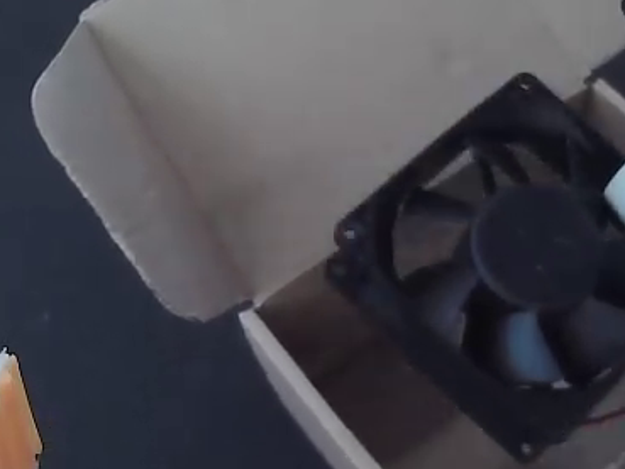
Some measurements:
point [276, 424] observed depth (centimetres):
40
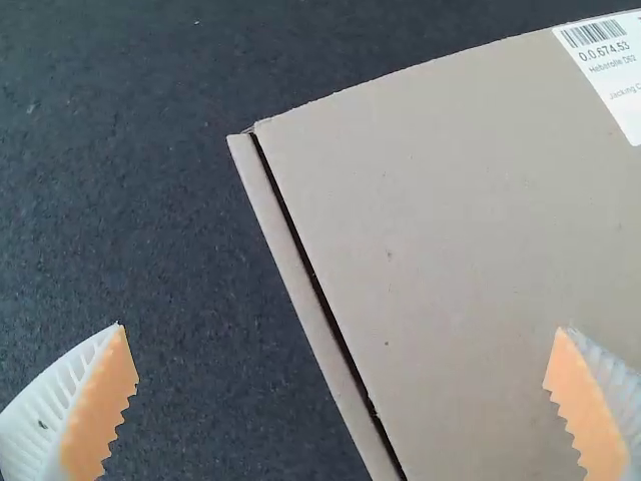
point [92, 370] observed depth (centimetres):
10
